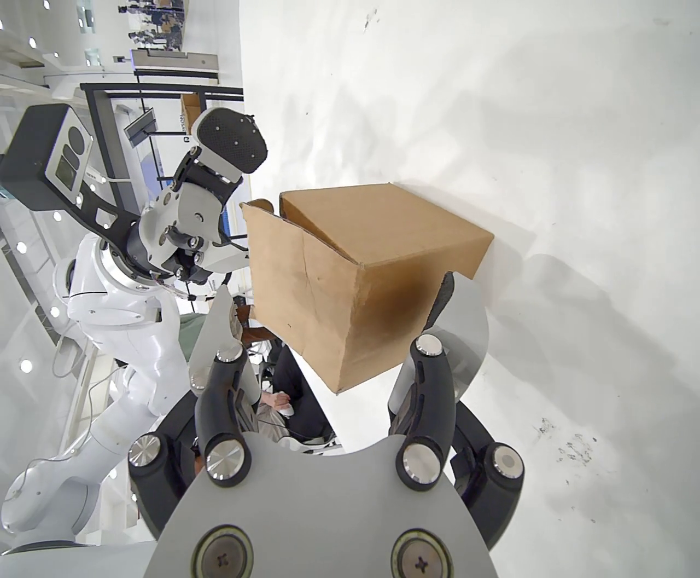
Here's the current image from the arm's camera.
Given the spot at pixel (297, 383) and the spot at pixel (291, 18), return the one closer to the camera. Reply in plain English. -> Comparing how far the spot at pixel (297, 383) and the spot at pixel (291, 18) are from the camera, the nearer is the spot at pixel (291, 18).
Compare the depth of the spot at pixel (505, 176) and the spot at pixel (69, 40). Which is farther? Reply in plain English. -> In terms of distance to the camera, between the spot at pixel (505, 176) and the spot at pixel (69, 40) the larger belongs to the spot at pixel (69, 40).
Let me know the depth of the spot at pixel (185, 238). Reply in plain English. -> The spot at pixel (185, 238) lies at roughly 7.4 in from the camera.
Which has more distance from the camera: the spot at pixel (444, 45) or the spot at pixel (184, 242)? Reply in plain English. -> Between the spot at pixel (444, 45) and the spot at pixel (184, 242), the one that lies farther from the camera is the spot at pixel (184, 242).
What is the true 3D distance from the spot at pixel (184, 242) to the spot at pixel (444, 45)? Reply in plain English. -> distance from the spot at pixel (184, 242) to the spot at pixel (444, 45) is roughly 7.8 in
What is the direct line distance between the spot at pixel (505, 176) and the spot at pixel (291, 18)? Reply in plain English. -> The spot at pixel (291, 18) lies at a distance from the spot at pixel (505, 176) of about 11.4 in.
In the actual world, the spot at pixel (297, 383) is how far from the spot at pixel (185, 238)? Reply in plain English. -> A string stretched from the spot at pixel (297, 383) to the spot at pixel (185, 238) would measure 44.0 in.
